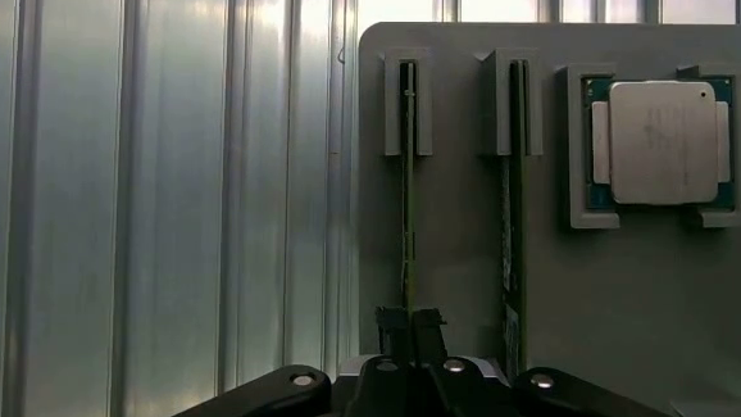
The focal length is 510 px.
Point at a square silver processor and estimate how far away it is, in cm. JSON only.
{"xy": [663, 148], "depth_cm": 17.3}
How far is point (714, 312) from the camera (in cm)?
18.5
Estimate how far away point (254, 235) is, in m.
0.190
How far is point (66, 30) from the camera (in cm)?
19.0
